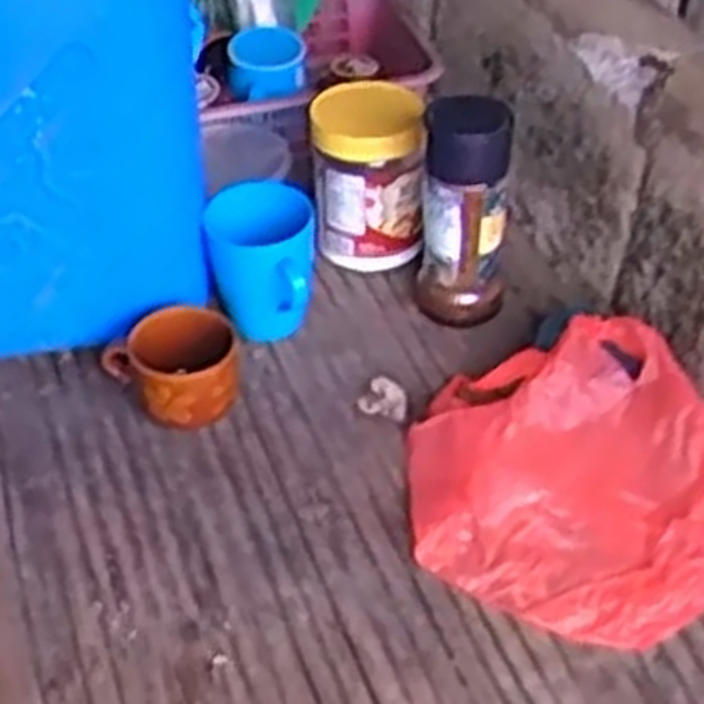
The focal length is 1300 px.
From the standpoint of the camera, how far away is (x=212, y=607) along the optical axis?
2.867 ft

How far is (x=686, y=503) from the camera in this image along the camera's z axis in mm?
895

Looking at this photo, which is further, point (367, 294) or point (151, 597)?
point (367, 294)

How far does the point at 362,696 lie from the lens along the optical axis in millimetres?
826

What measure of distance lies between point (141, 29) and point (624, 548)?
1.587 feet

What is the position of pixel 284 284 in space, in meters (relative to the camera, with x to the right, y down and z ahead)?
(-0.054, -0.054, 1.024)

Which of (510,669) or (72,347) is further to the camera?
(72,347)

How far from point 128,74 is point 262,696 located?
16.97 inches

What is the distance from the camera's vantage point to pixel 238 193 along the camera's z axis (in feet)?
3.427

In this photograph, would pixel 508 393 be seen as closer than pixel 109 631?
No

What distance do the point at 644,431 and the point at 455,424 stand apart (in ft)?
0.438

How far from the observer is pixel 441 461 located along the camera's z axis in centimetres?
93.6

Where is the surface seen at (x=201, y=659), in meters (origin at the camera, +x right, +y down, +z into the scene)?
(-0.096, 0.197, 0.842)

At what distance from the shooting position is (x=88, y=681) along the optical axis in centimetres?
82.6

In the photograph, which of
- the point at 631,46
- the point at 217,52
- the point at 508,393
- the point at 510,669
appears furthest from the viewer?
the point at 217,52

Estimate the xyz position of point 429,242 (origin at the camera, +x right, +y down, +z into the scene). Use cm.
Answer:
(6.3, -9.0, 106.1)

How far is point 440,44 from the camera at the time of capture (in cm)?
128.1

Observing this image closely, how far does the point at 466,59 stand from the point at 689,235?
348 millimetres

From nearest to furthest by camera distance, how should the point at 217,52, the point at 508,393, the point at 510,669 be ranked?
the point at 510,669
the point at 508,393
the point at 217,52

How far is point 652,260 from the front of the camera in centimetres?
102.3

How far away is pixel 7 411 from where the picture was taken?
1.007m

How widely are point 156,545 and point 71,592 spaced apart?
72mm

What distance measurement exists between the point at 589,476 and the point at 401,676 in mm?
197
